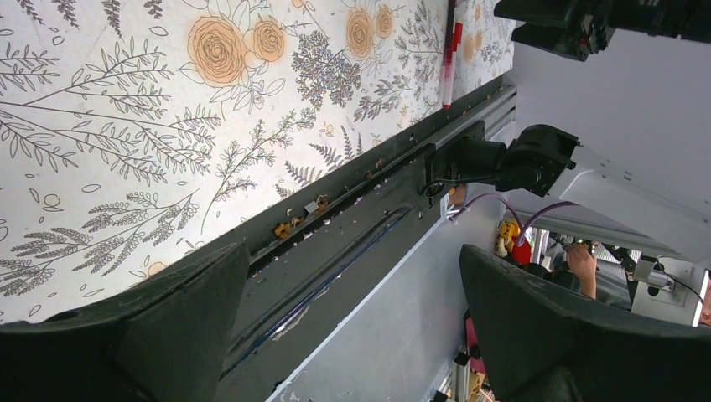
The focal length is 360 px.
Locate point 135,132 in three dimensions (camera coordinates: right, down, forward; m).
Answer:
(-0.119, -0.039, 0.192)

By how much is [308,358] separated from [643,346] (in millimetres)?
334

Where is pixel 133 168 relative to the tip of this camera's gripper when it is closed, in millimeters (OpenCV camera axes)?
(-120, -38, 46)

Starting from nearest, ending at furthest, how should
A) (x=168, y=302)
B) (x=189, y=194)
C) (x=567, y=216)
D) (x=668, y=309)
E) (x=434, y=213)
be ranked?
1. (x=168, y=302)
2. (x=189, y=194)
3. (x=434, y=213)
4. (x=567, y=216)
5. (x=668, y=309)

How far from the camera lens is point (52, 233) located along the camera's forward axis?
172 millimetres

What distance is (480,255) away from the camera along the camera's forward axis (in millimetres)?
124

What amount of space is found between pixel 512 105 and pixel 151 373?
31.70 inches

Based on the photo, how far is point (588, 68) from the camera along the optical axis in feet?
2.16

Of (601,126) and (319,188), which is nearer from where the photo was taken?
(319,188)

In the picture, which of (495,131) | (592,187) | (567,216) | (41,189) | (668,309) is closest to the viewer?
(41,189)

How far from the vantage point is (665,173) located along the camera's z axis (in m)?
0.66

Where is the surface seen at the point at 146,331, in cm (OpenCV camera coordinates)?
(-4.5, 2.7, 7.6)

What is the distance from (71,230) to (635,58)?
803 millimetres

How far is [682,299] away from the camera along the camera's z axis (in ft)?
2.90

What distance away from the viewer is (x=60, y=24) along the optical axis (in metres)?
0.16

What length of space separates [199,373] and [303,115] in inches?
8.67

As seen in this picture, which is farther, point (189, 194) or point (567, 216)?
point (567, 216)

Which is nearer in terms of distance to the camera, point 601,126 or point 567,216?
point 601,126

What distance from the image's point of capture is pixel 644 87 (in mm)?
624

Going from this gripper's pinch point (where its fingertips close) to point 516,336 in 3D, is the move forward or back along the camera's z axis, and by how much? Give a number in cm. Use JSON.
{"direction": "back", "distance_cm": 5.4}

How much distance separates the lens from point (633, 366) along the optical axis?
2.19 inches

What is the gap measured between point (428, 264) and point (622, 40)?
51.6 centimetres

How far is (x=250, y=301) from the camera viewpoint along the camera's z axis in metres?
0.28

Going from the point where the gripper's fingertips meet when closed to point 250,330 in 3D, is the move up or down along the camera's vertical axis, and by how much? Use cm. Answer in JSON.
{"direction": "down", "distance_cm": 8.1}

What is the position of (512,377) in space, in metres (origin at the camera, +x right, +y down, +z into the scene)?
(0.043, 0.047, 0.098)

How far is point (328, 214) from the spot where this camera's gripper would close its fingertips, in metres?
0.20

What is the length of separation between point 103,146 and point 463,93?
47.3 centimetres
